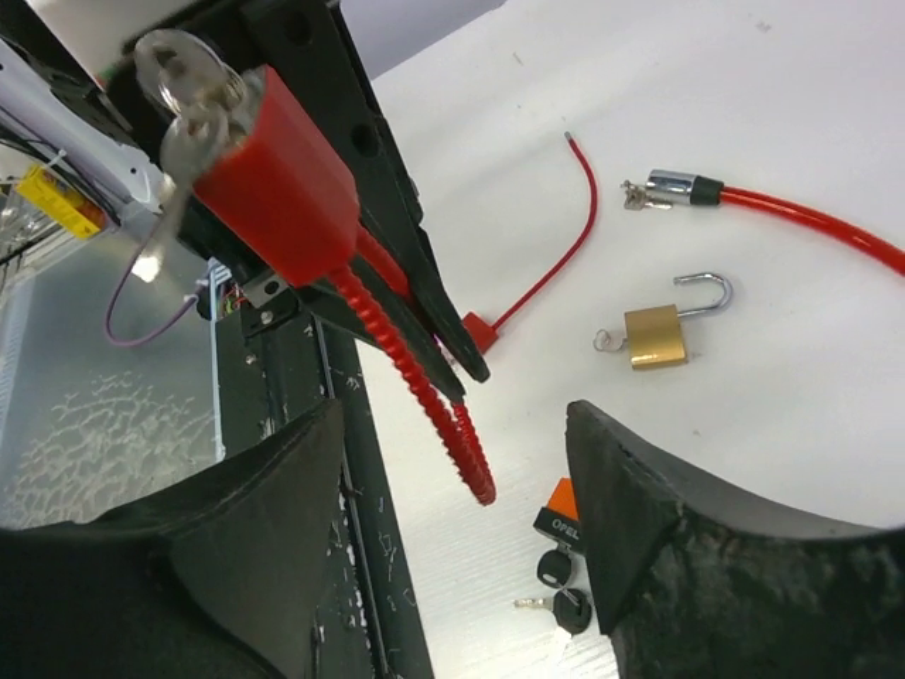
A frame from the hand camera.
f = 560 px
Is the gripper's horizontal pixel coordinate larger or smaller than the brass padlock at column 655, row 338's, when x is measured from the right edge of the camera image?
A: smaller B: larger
B: larger
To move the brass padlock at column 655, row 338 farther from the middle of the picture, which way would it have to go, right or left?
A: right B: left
A: right
